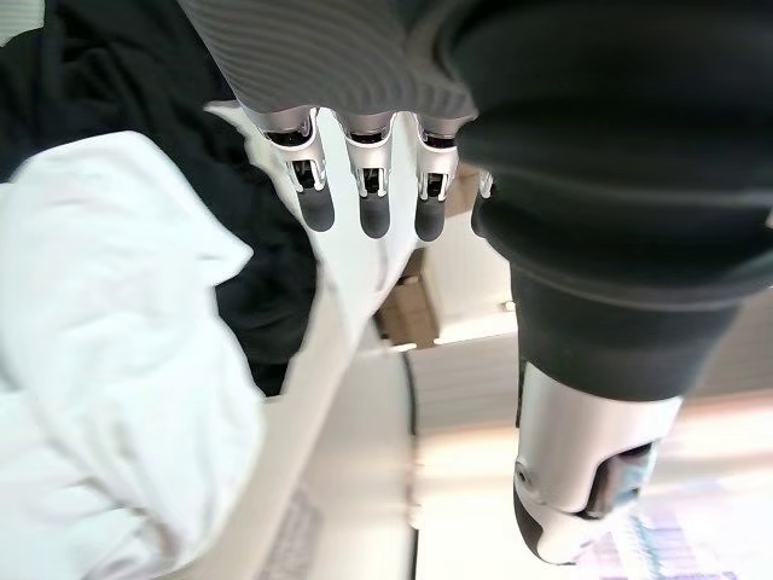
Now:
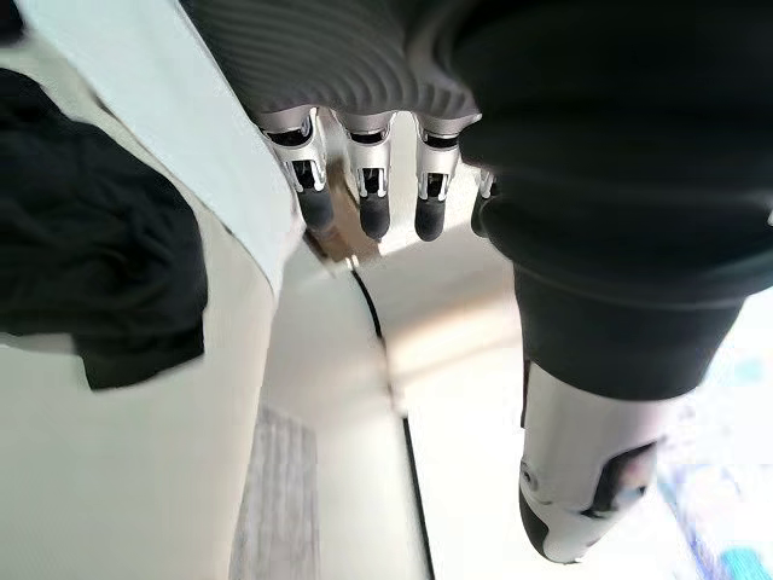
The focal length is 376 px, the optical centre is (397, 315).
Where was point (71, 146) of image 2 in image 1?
[254, 188]
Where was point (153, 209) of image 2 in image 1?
[293, 253]
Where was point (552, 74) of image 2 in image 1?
on the gripper
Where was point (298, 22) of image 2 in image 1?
on the gripper
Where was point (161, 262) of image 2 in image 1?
[287, 297]
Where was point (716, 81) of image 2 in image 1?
on the gripper
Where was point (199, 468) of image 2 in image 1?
[243, 510]
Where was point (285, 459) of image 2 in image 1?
[288, 537]
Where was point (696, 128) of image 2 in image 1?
on the gripper
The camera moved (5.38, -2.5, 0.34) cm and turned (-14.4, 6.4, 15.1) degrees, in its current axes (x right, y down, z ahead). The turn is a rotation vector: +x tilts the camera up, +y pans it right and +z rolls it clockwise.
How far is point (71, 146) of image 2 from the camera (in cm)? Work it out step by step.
In image 1: (254, 188)
Lens distortion: small
Without the rotation = (254, 188) rotated by (14.4, -6.4, -15.1) degrees = (135, 118)
Disparity in x = 135 - 71 = 64 px
Pixels from centre = 135 - 397 = -262 px
Depth = (focal length · move right - pixels from centre · move ahead) / disparity = (376 · 5.38 - (-262) · 0.34) / 64 = (2022.88 - (-89.08)) / 64 = 2111.96 / 64 = 33.0 cm
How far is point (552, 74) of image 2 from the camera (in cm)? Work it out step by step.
In image 1: it moves with the camera, so can't triangulate
Estimated depth ≈ 4.8 cm
